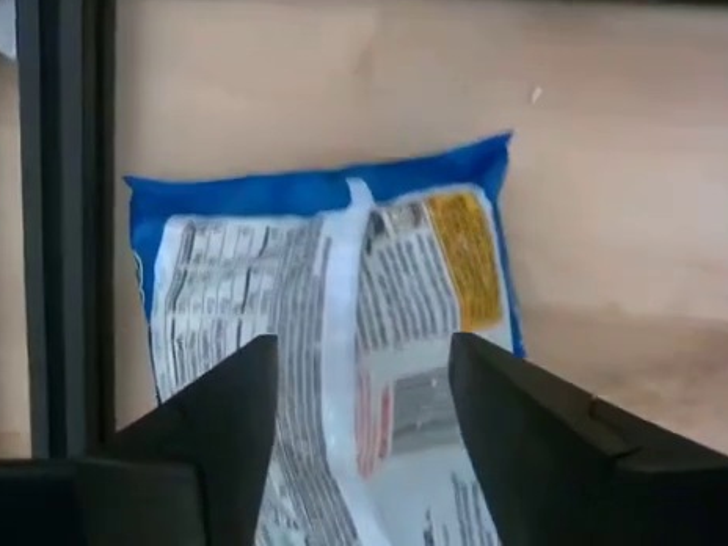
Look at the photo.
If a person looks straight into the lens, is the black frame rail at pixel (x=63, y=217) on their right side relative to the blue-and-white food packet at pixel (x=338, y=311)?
yes
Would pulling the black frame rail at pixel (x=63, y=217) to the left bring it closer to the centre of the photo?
no
